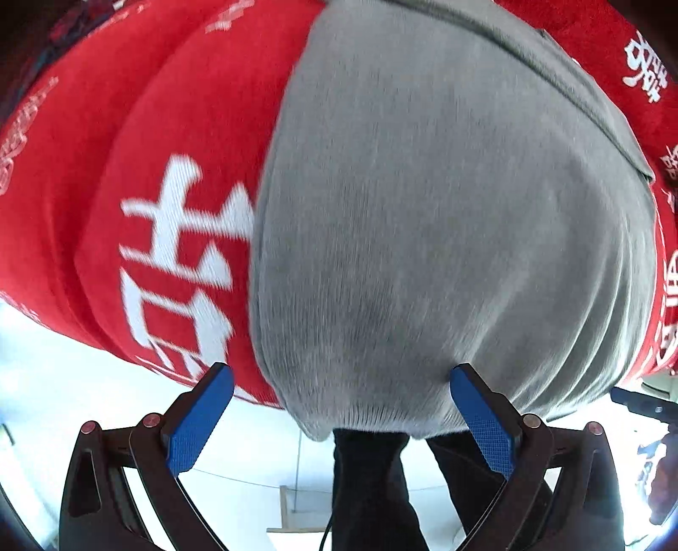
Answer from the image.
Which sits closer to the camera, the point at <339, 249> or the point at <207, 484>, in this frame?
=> The point at <339, 249>
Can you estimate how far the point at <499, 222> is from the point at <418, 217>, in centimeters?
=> 3.5 centimeters
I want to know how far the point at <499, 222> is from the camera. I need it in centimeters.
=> 8.7 centimeters
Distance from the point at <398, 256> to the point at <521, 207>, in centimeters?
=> 5.7 centimeters
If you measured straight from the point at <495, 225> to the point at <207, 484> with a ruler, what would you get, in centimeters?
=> 103.1 centimeters
